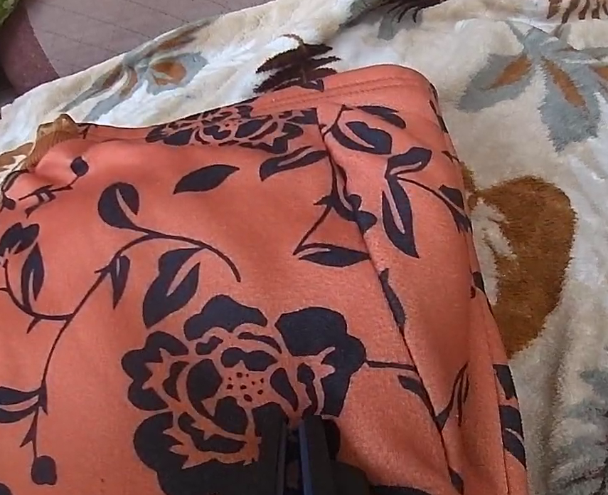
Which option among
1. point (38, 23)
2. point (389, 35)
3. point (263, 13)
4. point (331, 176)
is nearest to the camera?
point (331, 176)

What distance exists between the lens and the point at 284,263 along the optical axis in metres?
0.134

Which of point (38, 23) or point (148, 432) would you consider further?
point (38, 23)

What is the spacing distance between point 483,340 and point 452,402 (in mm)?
28

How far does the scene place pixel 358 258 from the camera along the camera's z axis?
0.129m

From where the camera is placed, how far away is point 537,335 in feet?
0.502

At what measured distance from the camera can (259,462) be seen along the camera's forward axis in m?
0.091

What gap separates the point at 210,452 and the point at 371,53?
27.3cm

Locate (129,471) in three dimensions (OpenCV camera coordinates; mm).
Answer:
(-51, 64, 107)

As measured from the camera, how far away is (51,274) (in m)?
0.149

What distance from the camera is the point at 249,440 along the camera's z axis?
0.110 m

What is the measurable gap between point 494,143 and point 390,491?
192 millimetres

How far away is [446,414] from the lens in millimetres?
100

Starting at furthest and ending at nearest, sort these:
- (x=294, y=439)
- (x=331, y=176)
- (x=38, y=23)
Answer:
(x=38, y=23) → (x=331, y=176) → (x=294, y=439)

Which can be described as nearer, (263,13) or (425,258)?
(425,258)

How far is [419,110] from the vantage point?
183 mm

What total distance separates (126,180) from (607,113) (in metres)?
0.269

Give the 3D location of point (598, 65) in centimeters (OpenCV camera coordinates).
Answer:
(20.2, -13.5, 23.4)

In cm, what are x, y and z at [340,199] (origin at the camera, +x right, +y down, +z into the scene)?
(1.2, -1.6, 14.6)

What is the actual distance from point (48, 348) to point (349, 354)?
0.106m

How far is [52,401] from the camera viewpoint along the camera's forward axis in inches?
4.86

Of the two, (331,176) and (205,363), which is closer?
(205,363)

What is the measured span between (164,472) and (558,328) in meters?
0.152
